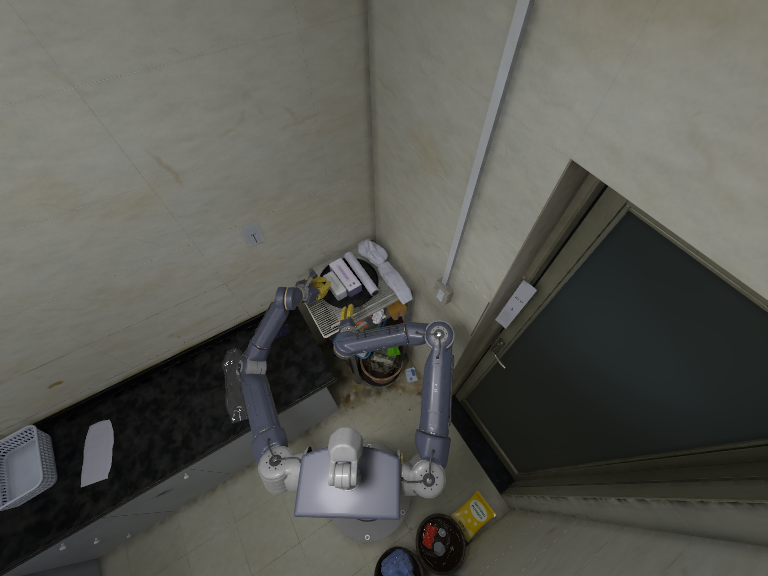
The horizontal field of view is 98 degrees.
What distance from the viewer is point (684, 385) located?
83.7 centimetres

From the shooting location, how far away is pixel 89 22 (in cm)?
75.1

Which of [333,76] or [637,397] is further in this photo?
[333,76]

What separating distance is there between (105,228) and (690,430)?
6.042 ft

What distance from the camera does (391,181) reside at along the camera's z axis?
143.4cm

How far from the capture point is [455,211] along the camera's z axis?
1.112m

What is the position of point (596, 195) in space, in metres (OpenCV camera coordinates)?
(0.514, -0.224, 0.805)

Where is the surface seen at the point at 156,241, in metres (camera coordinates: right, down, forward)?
(-0.845, -0.173, 1.236)

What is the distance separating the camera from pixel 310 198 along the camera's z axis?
147.4 cm

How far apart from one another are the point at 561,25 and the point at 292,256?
1.393 m

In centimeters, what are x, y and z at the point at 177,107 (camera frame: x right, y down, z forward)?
(-59.6, -52.1, 95.9)

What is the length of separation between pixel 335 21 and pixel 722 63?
3.195ft

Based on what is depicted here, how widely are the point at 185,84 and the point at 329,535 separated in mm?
2343

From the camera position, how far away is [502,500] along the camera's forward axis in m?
2.102

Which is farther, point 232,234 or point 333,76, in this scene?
point 232,234

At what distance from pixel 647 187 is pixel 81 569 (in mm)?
2977

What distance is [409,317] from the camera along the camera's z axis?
78.88 inches

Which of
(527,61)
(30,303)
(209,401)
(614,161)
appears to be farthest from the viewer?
(209,401)

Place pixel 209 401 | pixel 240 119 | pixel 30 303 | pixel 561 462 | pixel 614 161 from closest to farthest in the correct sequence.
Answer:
1. pixel 614 161
2. pixel 240 119
3. pixel 30 303
4. pixel 561 462
5. pixel 209 401

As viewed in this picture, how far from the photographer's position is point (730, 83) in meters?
0.430

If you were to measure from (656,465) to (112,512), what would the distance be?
2.218m

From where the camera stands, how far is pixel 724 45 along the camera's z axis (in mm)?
420

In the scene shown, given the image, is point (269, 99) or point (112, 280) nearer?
point (269, 99)
